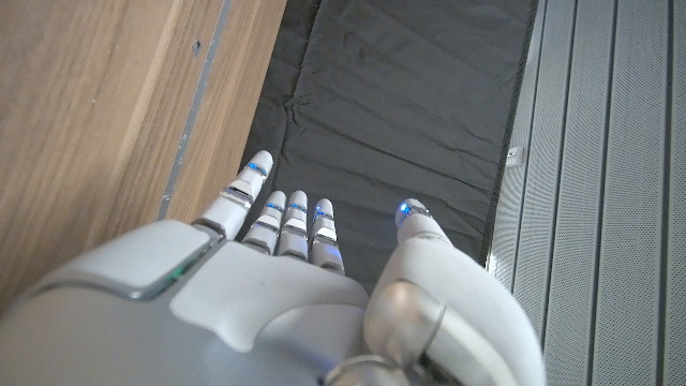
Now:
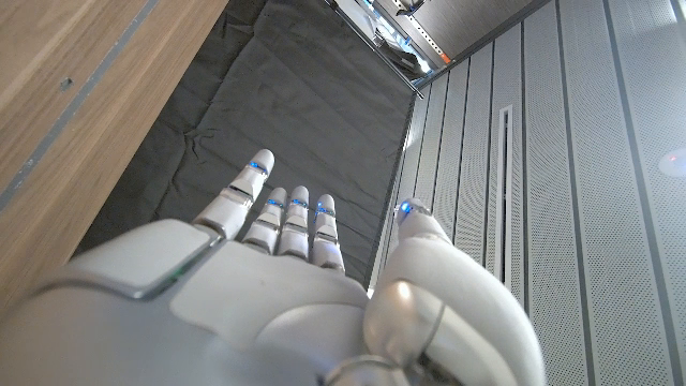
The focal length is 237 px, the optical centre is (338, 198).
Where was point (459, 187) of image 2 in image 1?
[610, 109]
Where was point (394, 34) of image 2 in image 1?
out of view
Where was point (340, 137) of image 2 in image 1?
[439, 74]
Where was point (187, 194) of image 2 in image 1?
[295, 164]
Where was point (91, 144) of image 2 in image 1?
[221, 118]
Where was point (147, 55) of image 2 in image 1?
[249, 14]
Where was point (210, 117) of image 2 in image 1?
[303, 82]
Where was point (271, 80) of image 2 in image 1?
[356, 25]
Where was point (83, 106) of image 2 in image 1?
[211, 75]
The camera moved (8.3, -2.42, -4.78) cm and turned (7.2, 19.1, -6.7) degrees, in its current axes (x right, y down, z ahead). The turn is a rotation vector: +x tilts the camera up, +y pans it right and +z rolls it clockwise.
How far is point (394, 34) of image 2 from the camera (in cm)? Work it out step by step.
In image 1: out of view, so can't triangulate
Depth by eye ≈ 197.9 cm
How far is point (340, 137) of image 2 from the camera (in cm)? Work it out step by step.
In image 1: (439, 74)
Lens distortion: small, but non-square pixels can throw off triangulation
Depth by eye ≈ 97.1 cm
